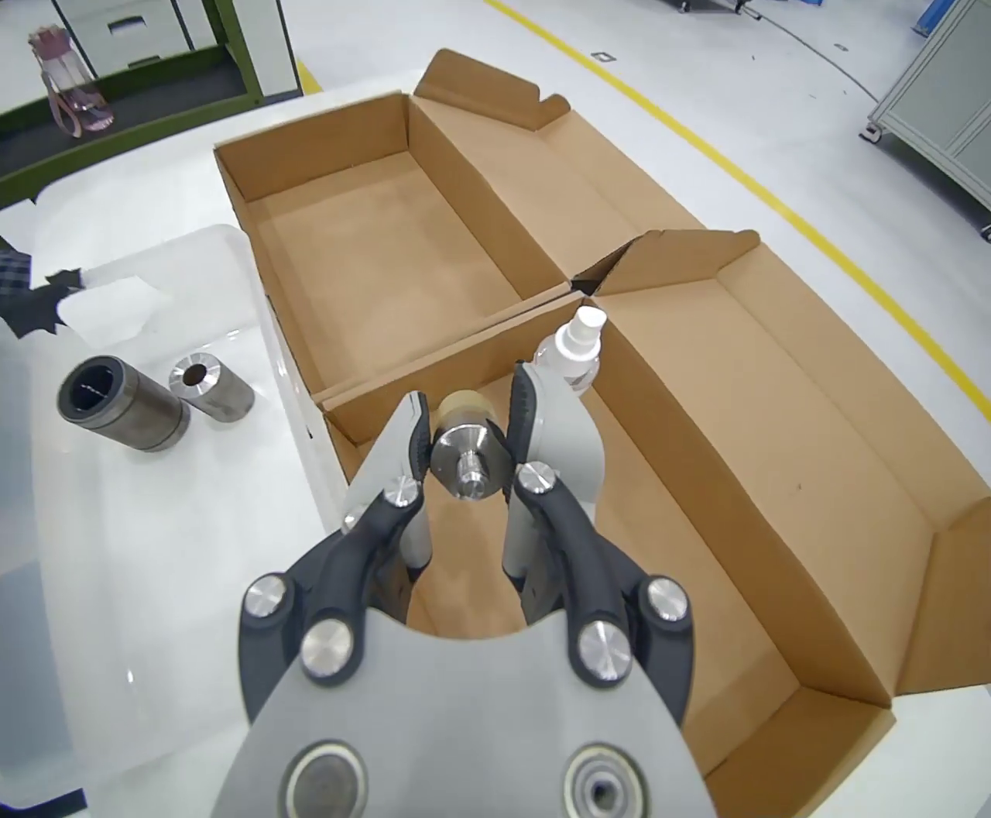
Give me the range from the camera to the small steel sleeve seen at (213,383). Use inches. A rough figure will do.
Close to 10in.
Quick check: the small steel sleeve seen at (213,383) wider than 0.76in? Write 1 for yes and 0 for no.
1
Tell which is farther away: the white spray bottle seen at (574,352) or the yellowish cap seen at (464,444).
The white spray bottle is the farther one.
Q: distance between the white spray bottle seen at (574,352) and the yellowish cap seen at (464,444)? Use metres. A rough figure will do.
Just about 0.12m.
